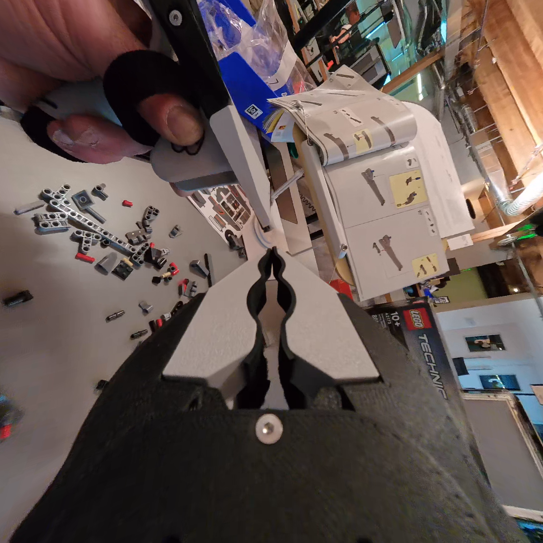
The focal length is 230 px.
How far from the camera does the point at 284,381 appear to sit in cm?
43.3

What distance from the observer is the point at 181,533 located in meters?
0.037

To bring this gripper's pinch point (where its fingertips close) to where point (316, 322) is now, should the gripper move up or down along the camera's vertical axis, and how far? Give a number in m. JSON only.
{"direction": "down", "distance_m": 0.033}

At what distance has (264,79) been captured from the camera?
1.687 ft

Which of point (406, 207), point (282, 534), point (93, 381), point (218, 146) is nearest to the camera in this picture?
point (282, 534)

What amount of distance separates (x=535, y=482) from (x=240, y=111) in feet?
3.623

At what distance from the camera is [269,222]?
5.74 inches

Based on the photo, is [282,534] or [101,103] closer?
[282,534]

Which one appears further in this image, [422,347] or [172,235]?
[422,347]

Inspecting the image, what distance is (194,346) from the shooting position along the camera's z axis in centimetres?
7.2

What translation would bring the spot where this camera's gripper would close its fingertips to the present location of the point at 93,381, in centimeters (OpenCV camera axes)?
(-17.2, 12.1, 6.7)

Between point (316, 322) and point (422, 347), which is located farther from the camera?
point (422, 347)

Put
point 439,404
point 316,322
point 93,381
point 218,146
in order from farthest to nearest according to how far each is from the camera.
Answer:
1. point 93,381
2. point 218,146
3. point 316,322
4. point 439,404

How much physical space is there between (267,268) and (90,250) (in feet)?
0.754

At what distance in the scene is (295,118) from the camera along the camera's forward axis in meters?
0.401

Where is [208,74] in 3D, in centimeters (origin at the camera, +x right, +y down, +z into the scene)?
(-3.0, -9.3, 10.8)

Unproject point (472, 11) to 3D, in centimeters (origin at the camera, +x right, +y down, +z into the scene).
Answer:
(423.2, -547.1, 479.8)

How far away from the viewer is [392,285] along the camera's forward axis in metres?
0.411

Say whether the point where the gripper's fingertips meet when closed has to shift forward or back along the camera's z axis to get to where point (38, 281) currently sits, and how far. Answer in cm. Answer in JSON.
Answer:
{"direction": "forward", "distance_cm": 5.6}

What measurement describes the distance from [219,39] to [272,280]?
19.46 inches

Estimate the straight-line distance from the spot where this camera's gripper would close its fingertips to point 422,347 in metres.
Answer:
0.439

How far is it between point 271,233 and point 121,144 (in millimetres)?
398

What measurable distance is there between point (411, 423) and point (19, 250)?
0.996 ft

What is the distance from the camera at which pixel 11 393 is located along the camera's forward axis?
0.586 feet

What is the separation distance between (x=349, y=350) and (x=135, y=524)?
6.0 centimetres

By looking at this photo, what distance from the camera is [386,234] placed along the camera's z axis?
410 mm

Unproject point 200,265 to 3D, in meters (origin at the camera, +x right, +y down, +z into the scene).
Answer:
(-0.107, -0.009, 0.342)
